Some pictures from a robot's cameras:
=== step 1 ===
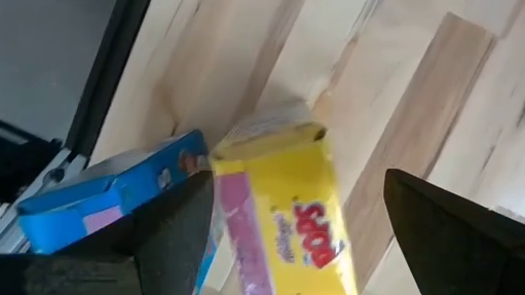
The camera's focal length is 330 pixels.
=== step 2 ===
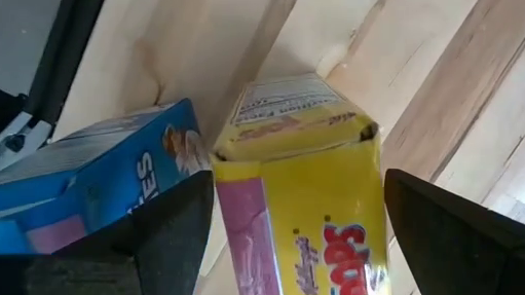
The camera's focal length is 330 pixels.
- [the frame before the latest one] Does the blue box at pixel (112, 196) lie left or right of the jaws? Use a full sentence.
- With the gripper as reference, the blue box at pixel (112, 196) sits to the left.
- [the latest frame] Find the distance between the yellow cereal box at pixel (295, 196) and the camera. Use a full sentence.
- The yellow cereal box at pixel (295, 196) has a depth from the camera of 3.2 inches.
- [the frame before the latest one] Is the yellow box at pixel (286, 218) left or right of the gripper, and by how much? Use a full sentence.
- Lining my fingers up with the yellow box at pixel (286, 218) takes a sideways move of 0.2 inches to the left.
